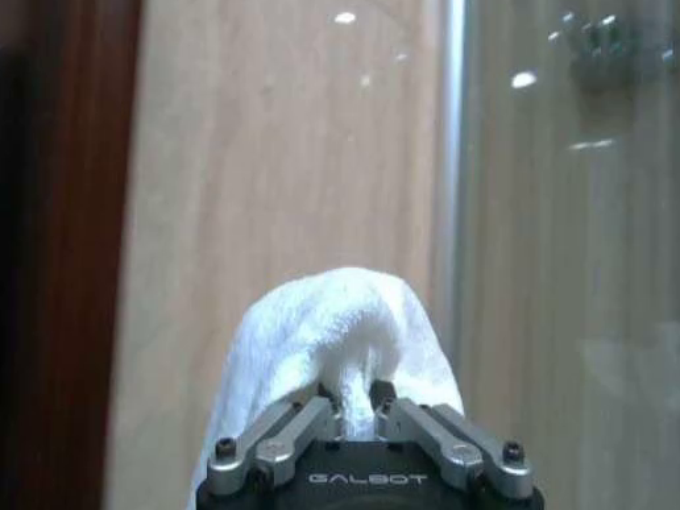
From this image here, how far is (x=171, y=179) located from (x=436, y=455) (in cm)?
35.9

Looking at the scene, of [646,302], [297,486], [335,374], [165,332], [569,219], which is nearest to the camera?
[297,486]

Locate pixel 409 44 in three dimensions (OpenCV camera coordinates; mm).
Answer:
(110, -253, 686)

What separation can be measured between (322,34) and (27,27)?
0.320 metres

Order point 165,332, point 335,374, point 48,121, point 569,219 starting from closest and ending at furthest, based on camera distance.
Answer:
1. point 335,374
2. point 48,121
3. point 165,332
4. point 569,219

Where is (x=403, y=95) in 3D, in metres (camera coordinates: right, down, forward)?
(0.099, -0.188, 0.674)

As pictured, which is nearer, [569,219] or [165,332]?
[165,332]

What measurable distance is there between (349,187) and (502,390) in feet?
1.083

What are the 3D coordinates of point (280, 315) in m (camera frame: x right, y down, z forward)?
(-0.029, 0.022, 0.207)

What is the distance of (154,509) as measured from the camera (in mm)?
407

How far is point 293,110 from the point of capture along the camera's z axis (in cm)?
52.2

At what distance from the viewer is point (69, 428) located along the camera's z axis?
0.342 meters

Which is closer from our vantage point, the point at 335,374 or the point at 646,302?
the point at 335,374

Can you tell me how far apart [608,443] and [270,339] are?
537 millimetres

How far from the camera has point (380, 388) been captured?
189mm

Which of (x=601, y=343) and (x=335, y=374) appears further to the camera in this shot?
(x=601, y=343)

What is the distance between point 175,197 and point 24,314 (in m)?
0.146

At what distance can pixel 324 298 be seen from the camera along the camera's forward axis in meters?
0.194

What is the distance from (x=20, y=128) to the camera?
379 mm

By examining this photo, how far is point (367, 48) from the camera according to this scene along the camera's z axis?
615mm

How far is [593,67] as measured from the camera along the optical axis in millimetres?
612

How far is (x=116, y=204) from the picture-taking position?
36.6cm

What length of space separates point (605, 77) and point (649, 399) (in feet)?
1.073
